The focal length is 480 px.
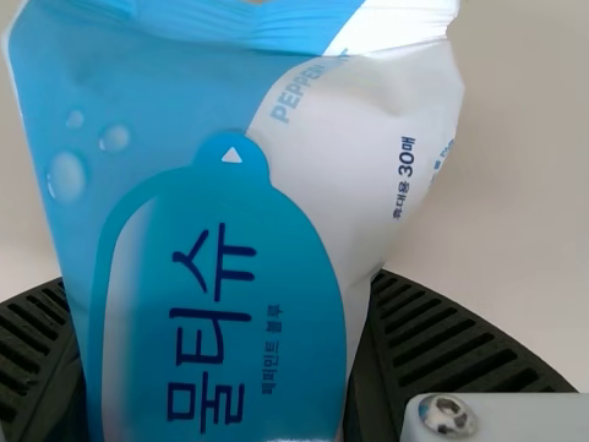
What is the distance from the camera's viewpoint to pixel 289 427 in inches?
3.41

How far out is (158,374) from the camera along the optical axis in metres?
0.081

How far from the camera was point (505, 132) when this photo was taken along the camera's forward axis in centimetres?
14.6

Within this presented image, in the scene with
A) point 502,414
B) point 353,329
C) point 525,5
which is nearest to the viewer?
point 502,414

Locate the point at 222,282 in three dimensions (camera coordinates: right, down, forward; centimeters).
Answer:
(-1.2, 1.1, 8.1)

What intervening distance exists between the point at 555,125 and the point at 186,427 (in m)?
0.132

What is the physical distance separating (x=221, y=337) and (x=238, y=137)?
3.5 cm

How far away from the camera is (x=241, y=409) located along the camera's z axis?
8.4cm

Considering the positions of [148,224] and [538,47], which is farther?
[538,47]

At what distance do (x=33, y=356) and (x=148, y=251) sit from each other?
0.097 ft

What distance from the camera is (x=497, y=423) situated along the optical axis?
0.065 m

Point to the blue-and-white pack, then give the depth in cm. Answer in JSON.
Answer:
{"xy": [224, 353], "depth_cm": 8.2}

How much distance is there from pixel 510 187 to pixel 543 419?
9.4 cm

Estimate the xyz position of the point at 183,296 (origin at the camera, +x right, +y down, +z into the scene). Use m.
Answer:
(-0.019, 0.013, 0.080)

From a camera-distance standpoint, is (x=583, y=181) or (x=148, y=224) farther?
(x=583, y=181)

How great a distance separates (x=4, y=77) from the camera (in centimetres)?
14.1

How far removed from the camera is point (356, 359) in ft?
0.292

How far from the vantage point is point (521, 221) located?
147 millimetres
